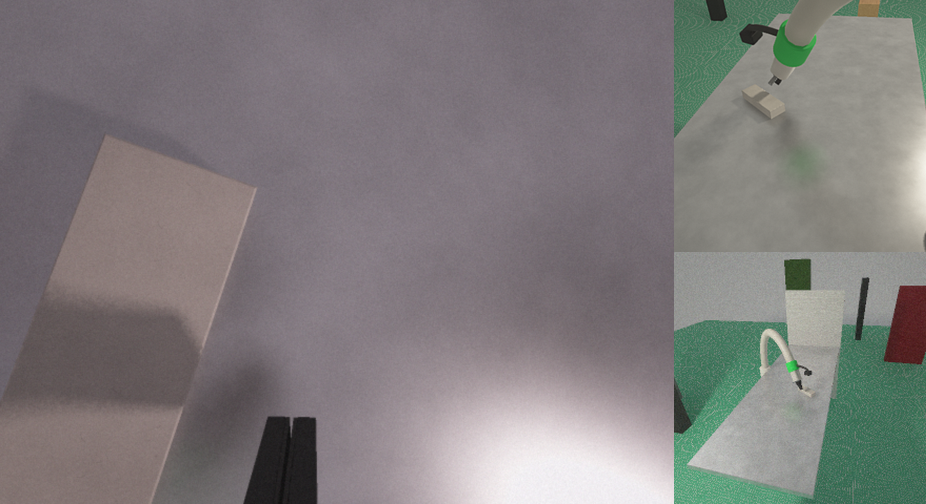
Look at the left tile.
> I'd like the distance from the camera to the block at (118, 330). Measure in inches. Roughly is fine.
It's roughly 5 inches from the lens.
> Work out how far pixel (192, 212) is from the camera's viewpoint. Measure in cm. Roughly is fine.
I'd estimate 12 centimeters.
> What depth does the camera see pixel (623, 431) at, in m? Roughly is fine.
Approximately 0.18 meters.
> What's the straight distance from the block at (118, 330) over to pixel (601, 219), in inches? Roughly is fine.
7 inches
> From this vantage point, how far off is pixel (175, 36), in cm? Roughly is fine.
It's roughly 15 centimeters from the lens.
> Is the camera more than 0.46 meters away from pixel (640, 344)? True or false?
False
